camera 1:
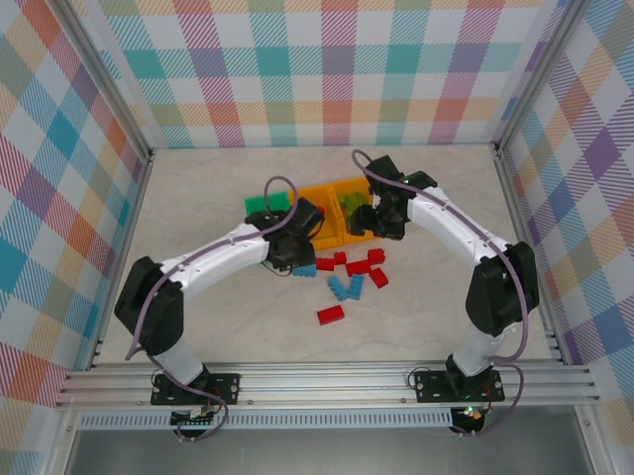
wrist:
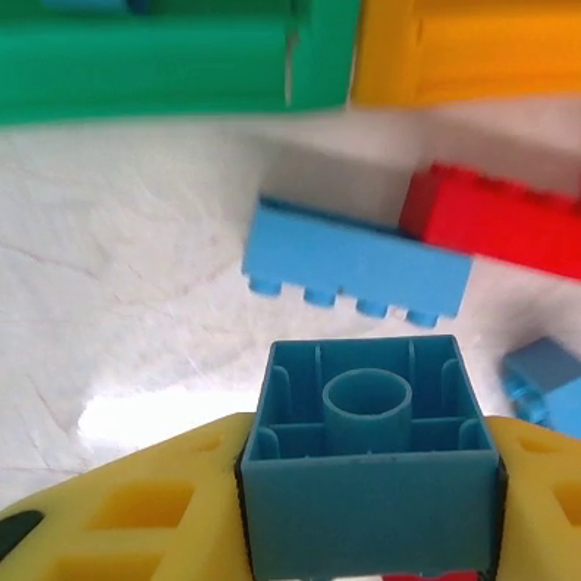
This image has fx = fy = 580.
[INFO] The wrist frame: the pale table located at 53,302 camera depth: 17.7 cm
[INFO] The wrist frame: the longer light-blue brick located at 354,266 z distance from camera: 16.0 cm
